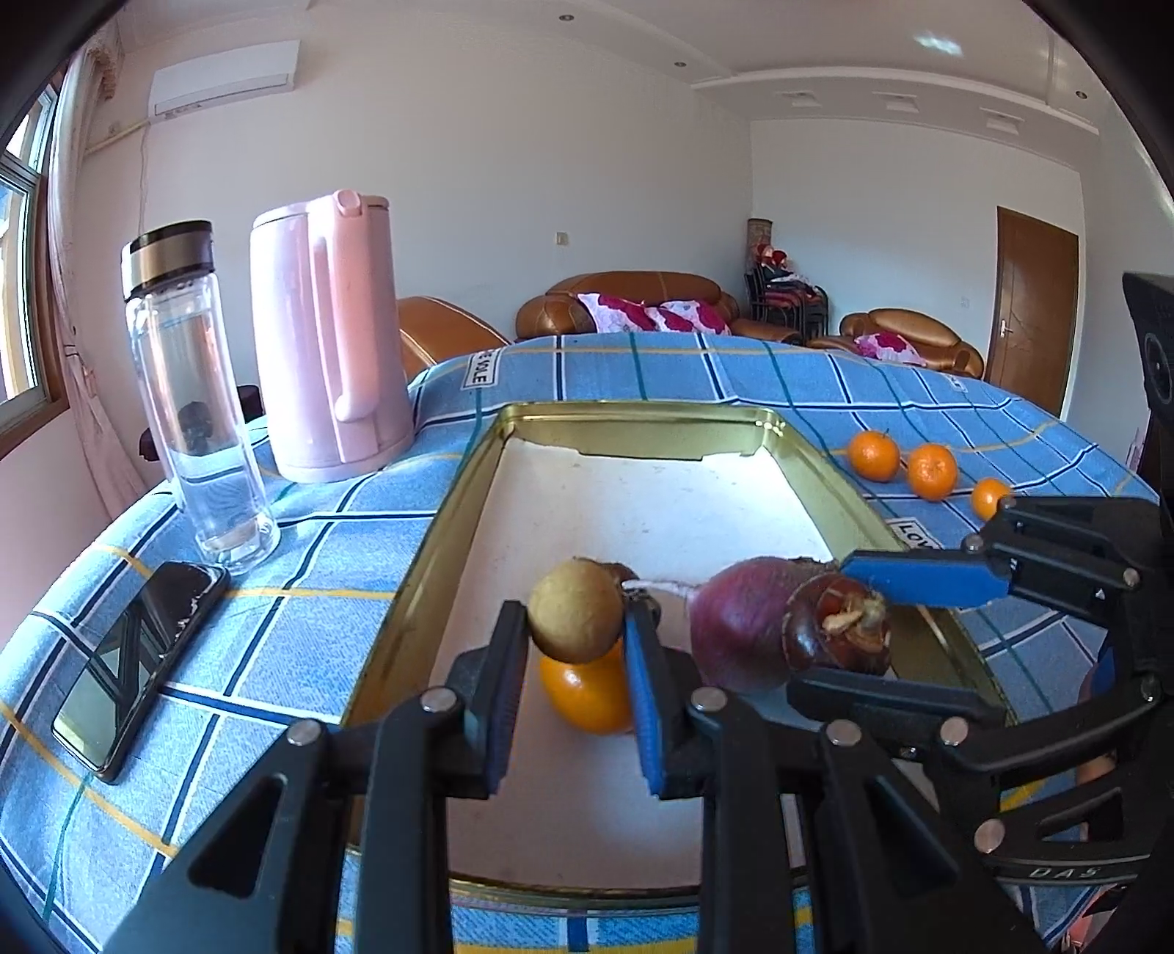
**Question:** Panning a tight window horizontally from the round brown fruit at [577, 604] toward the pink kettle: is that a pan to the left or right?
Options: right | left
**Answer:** left

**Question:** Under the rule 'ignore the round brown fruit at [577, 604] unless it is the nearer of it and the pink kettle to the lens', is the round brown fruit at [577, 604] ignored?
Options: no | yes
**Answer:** no

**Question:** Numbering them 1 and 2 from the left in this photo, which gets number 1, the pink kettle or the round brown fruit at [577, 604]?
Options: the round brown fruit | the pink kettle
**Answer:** the pink kettle

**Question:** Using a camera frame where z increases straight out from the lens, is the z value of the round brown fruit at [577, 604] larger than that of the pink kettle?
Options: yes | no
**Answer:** no

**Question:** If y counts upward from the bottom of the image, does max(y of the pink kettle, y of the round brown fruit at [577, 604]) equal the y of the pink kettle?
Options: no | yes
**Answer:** yes

